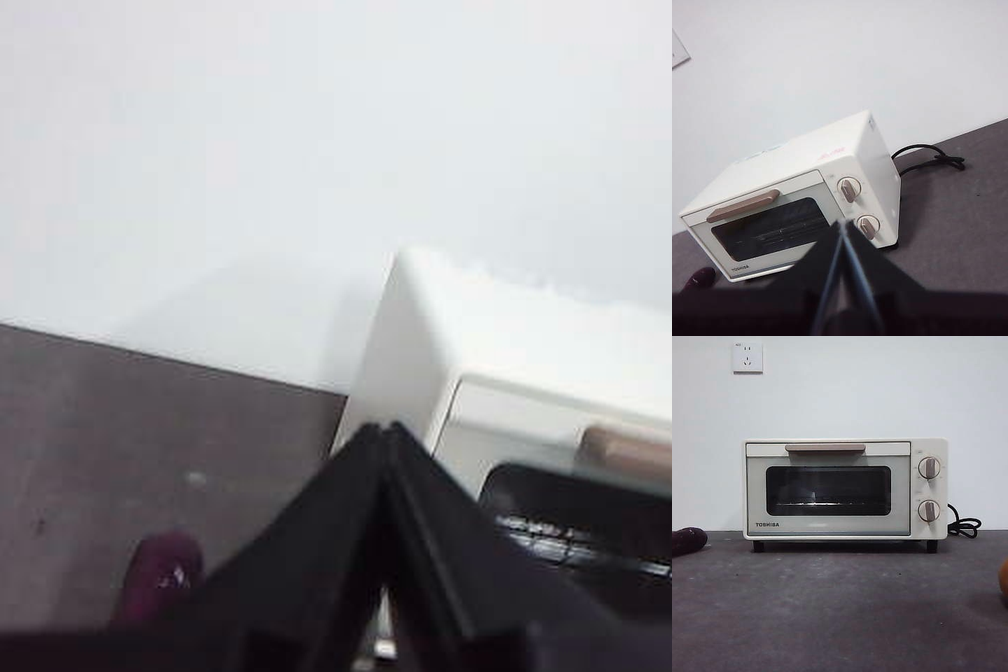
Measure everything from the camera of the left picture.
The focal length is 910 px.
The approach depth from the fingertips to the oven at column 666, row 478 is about 29 centimeters.
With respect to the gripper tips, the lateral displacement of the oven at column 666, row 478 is 14 centimeters right.
